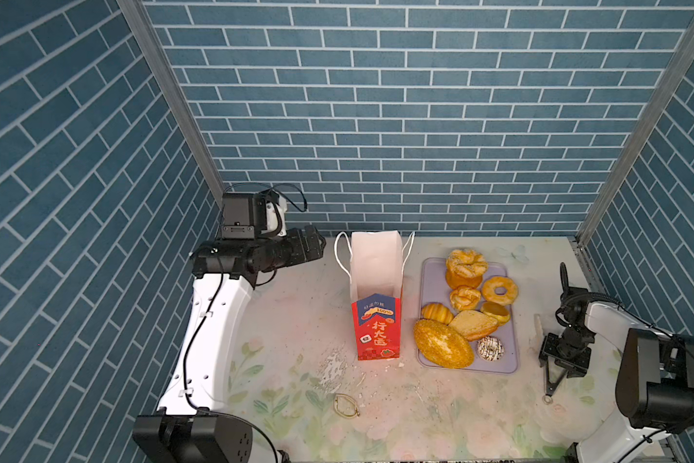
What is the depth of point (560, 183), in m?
1.11
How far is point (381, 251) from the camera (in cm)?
92.4
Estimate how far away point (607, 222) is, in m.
1.16
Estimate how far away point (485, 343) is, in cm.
94.5
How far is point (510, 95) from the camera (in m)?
0.91
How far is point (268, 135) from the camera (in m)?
0.99
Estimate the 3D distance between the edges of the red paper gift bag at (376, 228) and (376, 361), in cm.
34.8
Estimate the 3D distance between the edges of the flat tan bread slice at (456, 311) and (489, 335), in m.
0.11
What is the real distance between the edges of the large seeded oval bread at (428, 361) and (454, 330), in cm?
10.5
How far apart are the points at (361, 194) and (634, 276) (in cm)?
84.8
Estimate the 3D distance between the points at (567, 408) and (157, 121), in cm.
121.1
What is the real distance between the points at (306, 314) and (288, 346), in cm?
11.0
